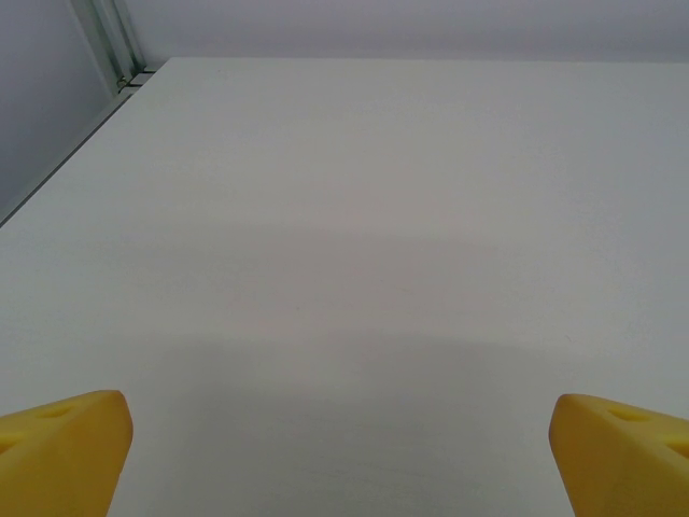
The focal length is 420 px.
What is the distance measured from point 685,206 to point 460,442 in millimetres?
212

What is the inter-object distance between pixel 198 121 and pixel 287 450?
0.273 metres

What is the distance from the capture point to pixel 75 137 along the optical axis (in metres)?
0.353

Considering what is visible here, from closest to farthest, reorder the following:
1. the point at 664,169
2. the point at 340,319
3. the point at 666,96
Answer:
the point at 340,319, the point at 664,169, the point at 666,96

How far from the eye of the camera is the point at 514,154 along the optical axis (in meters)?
0.296

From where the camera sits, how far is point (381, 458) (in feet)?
0.529

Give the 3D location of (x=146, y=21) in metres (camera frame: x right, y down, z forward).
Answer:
(-0.200, -0.245, 0.432)

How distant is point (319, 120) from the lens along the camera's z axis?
1.102 feet

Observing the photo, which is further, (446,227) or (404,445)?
(446,227)

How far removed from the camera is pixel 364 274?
0.737 ft

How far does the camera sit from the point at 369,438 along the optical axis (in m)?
0.166

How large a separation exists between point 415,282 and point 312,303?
0.054m

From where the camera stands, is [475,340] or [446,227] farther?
[446,227]

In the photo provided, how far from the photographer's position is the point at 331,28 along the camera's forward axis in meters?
0.412

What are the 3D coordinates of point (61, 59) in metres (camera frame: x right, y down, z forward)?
(-0.247, -0.176, 0.370)

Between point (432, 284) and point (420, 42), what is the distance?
296 millimetres

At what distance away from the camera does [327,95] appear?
0.364m

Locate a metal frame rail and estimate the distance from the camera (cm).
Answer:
[113, 49], 41.6 cm
